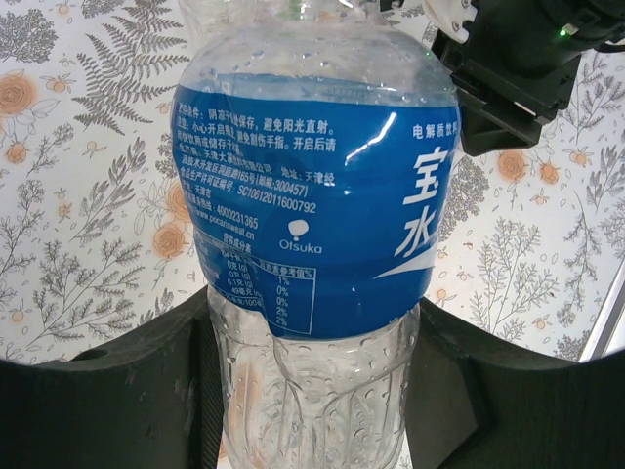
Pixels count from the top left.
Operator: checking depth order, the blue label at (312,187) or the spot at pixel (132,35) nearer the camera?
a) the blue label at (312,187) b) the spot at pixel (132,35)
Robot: a
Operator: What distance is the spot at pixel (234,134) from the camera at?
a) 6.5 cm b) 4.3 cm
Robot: a
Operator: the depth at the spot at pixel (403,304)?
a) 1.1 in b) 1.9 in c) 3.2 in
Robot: c
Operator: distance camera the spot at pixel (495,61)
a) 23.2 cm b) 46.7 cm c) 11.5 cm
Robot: a
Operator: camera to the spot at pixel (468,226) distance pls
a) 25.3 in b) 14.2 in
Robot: b
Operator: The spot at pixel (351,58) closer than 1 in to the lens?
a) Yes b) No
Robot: b
